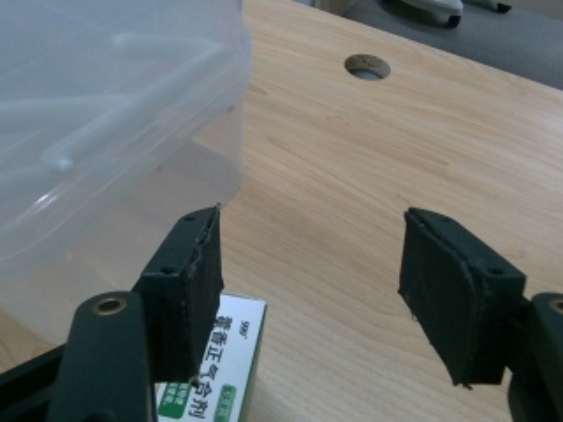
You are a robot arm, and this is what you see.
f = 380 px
[INFO] the spot at pixel (312, 190) range from camera: 29.5cm
[INFO] the carton at (215, 373) observed depth: 12.3cm
[INFO] the spot at pixel (379, 32) z-depth: 45.4cm
[INFO] estimated depth of the spot at pixel (542, 74): 148.1cm
[INFO] the spot at pixel (238, 189) distance from lens: 28.9cm
[INFO] depth of the spot at pixel (152, 27): 15.5cm
[INFO] farther object (the spot at pixel (46, 217) | the spot at pixel (336, 148)): the spot at pixel (336, 148)
[INFO] spatial distance the carton at (215, 373) to the spot at pixel (336, 148): 24.0cm
